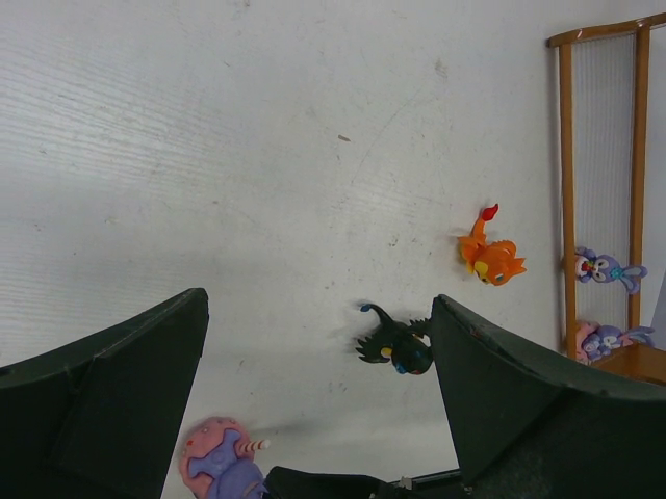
### closer to the fingers: the black winged toy at pixel (396, 343) or the orange winged toy at pixel (493, 260)
the black winged toy

